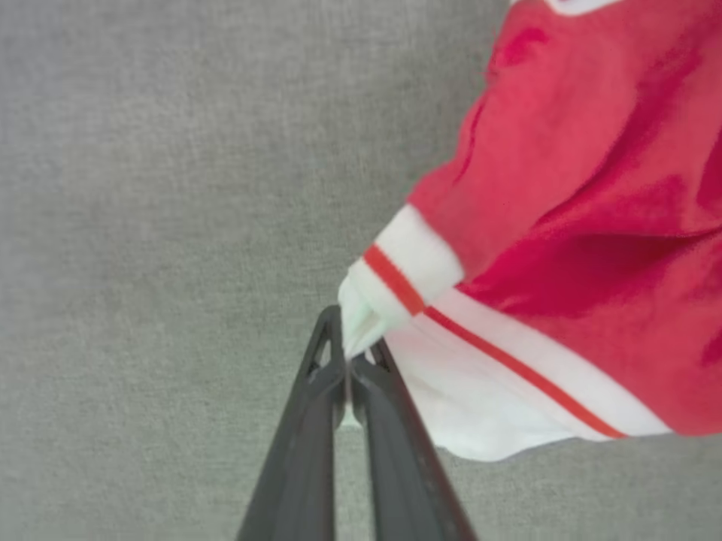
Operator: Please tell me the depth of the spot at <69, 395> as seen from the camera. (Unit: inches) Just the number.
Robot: 6
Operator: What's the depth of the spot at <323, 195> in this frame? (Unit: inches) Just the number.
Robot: 5
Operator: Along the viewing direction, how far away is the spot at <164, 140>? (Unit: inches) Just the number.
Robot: 5
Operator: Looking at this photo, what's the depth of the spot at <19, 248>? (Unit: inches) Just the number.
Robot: 6
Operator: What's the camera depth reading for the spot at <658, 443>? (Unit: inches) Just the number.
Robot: 5
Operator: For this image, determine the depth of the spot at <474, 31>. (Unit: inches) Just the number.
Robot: 5
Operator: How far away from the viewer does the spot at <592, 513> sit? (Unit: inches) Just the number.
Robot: 6
